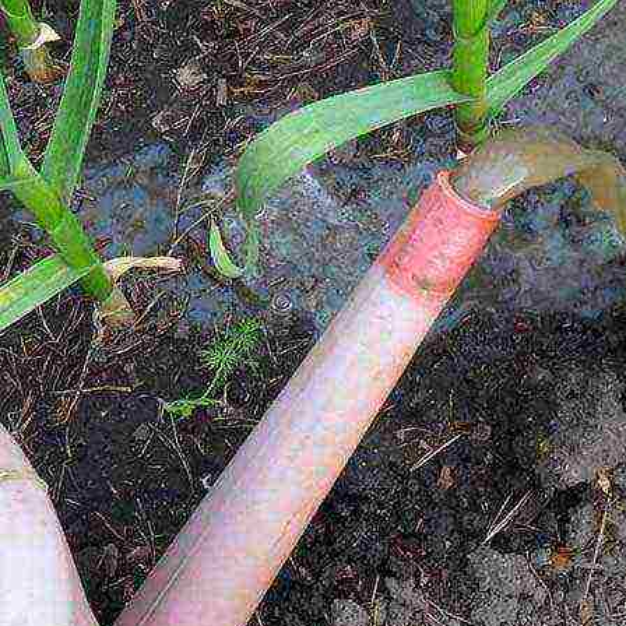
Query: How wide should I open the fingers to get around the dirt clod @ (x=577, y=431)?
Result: 0.039 m
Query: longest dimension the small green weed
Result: 0.052 m
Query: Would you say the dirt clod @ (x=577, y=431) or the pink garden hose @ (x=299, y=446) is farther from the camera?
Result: The dirt clod
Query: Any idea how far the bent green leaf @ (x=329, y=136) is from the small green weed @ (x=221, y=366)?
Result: 0.171 m
